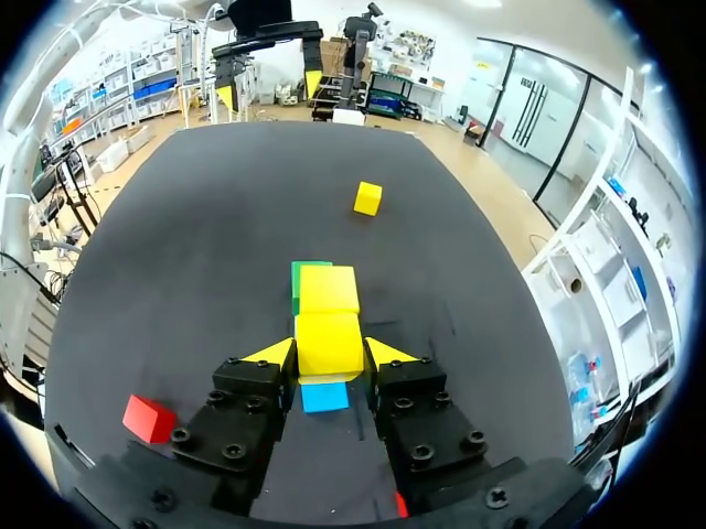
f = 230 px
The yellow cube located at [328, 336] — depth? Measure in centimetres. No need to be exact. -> 10 centimeters
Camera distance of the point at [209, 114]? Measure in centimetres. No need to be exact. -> 253 centimeters
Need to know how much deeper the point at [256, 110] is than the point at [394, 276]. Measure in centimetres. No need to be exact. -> 257 centimeters
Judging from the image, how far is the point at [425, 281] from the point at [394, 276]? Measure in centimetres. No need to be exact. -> 4 centimeters
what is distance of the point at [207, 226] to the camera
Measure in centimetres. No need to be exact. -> 25 centimeters
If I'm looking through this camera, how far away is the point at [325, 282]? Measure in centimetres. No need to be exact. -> 12 centimeters
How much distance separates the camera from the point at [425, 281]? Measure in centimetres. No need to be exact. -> 25 centimeters
